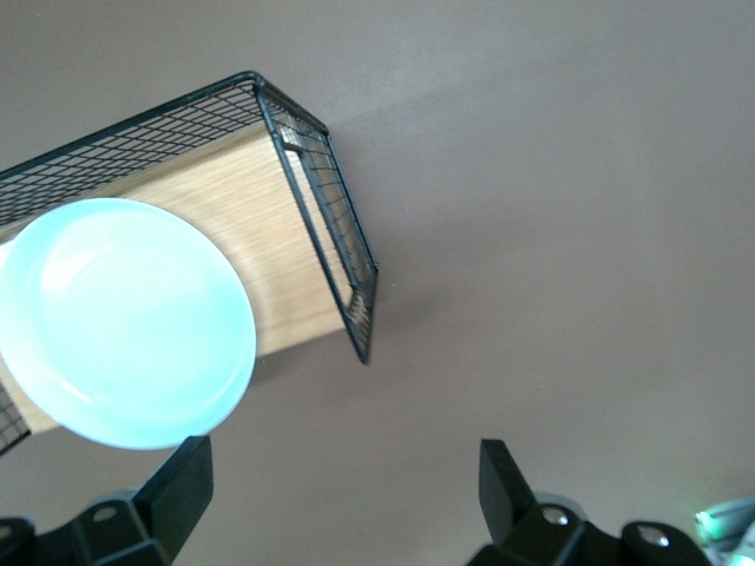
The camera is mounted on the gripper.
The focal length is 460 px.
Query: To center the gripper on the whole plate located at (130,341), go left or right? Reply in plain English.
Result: The lateral correction needed for the whole plate is to the left.
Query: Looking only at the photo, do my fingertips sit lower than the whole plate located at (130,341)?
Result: Yes.
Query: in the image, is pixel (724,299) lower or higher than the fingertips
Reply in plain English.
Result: In the image, pixel (724,299) appears higher than the fingertips.
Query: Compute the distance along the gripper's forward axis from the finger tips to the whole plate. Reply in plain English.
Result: The axial distance from the jaws to the whole plate is 17.6 cm.
